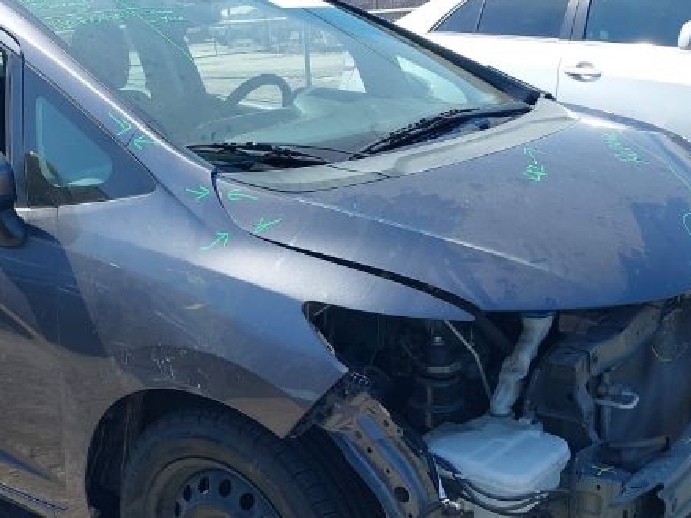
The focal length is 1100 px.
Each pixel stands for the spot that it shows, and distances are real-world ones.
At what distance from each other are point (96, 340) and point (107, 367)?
0.07 metres

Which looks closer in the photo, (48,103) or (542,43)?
(48,103)

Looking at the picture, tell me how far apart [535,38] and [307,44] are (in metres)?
3.13

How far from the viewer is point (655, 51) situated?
6.06 m

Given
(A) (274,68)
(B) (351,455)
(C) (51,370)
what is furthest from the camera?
(A) (274,68)

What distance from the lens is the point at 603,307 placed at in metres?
2.68

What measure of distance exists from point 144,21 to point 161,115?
1.74 ft

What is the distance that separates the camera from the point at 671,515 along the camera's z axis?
2649mm

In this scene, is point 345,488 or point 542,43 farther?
point 542,43

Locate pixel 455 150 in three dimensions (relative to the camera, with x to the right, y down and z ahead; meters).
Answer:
(0.30, -0.30, 3.12)

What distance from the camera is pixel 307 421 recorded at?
2.42m

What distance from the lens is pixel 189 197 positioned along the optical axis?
2.70 m

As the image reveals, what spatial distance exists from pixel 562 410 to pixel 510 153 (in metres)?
0.81

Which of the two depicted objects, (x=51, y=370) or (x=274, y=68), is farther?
(x=274, y=68)

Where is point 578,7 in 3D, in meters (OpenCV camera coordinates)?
(1.29, -1.41, 6.42)

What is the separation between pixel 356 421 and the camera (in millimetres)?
2406

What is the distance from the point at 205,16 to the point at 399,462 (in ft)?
5.72

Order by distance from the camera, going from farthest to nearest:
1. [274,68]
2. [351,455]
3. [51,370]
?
[274,68] → [51,370] → [351,455]

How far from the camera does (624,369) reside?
286cm

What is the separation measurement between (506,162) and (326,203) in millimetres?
630

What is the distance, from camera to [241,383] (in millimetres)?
2482

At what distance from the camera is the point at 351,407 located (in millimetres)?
2403

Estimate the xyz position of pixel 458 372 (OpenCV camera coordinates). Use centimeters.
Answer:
(27, 27, 267)
